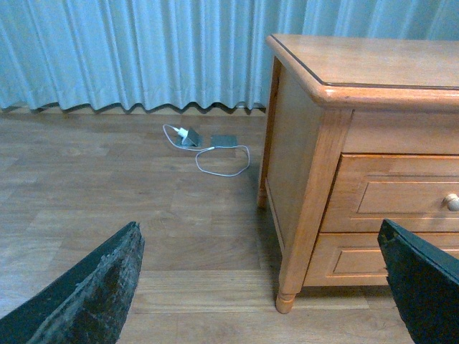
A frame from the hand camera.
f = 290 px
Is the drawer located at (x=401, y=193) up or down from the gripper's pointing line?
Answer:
down
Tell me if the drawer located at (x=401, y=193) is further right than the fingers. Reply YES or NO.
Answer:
YES
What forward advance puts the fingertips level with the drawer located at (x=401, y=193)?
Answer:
284 millimeters
